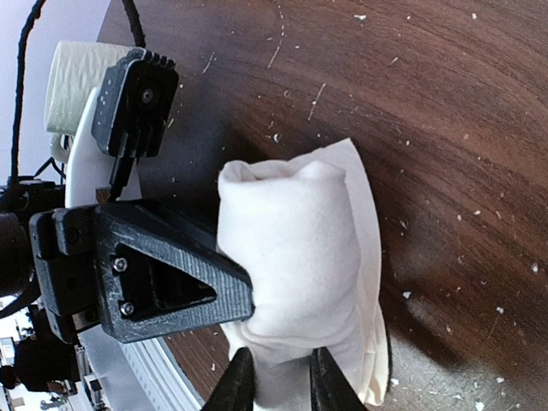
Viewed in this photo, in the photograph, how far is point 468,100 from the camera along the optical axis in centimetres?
8.3

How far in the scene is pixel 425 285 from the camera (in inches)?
3.81

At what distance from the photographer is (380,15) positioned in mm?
100

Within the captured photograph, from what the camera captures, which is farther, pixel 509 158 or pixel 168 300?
pixel 168 300

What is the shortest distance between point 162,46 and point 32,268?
0.675 ft

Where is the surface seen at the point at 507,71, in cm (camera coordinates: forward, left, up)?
(7.2, -8.0, 4.6)

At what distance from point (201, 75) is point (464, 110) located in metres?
0.16

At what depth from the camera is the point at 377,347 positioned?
0.11 m

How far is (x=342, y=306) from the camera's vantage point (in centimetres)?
9.1

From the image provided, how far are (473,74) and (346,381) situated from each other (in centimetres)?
10.8

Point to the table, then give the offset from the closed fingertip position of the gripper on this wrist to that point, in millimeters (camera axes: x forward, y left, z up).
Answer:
[462,103], offset (-8, -64, 90)

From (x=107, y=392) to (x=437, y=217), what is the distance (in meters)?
0.74

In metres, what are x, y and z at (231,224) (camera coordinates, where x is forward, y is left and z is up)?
(0.094, 0.015, -0.007)

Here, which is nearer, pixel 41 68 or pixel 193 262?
pixel 193 262

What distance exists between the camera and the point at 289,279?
87 mm

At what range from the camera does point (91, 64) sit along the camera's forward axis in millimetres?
198

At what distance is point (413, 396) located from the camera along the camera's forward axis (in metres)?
0.10

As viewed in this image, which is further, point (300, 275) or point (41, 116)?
point (41, 116)

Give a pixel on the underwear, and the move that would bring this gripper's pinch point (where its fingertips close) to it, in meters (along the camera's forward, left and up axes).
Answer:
(291, 248), offset (-0.006, -0.002, 0.041)
